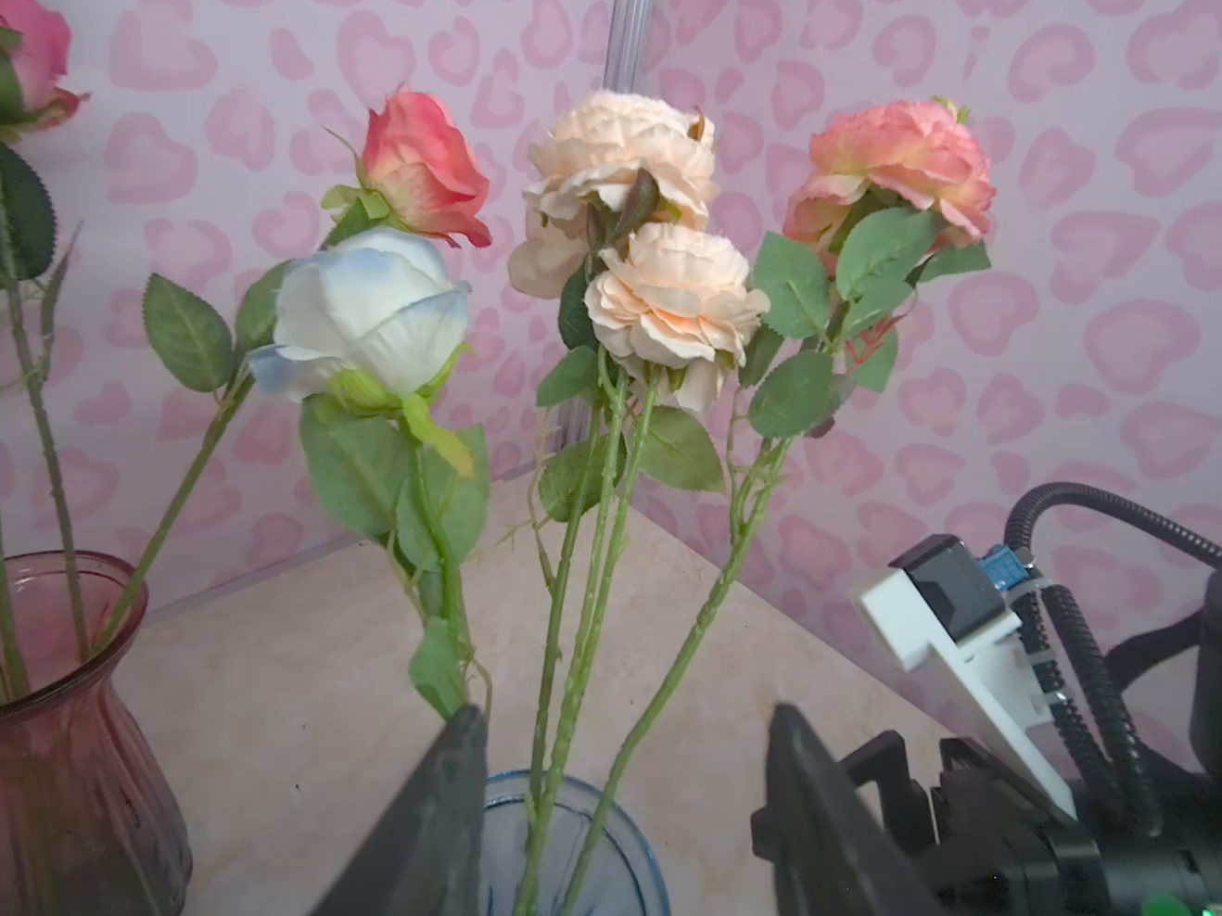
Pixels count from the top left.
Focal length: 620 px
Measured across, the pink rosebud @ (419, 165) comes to 5 centimeters.
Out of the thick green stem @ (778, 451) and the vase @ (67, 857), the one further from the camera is the vase.
